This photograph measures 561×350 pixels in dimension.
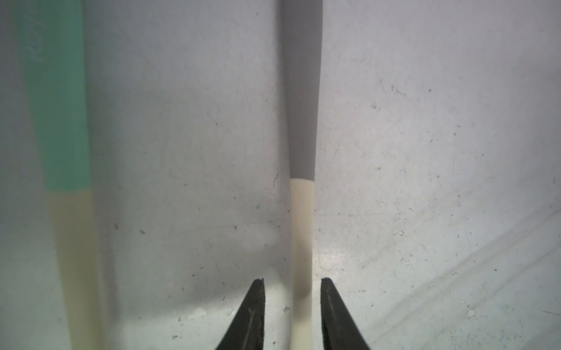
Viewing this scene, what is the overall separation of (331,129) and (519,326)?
0.803 ft

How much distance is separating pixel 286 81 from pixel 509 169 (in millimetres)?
173

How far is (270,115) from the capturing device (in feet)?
0.31

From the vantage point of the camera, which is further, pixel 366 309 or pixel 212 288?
pixel 366 309

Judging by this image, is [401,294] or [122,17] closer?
[122,17]

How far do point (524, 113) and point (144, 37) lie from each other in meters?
0.23

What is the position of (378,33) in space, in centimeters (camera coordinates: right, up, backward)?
(4.6, 7.0, -10.3)

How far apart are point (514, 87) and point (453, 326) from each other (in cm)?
16.8

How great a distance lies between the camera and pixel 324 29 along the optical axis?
0.10 m

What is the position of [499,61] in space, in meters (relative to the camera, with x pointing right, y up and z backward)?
(0.135, 0.070, -0.127)

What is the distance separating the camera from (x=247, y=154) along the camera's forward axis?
3.72 inches

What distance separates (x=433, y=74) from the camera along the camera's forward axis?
115 mm

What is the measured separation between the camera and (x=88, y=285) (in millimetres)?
79

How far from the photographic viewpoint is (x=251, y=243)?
0.332 feet

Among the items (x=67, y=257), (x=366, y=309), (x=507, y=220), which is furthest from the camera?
(x=507, y=220)

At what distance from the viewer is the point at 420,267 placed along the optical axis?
0.13 metres

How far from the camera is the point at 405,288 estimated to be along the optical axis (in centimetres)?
13.3
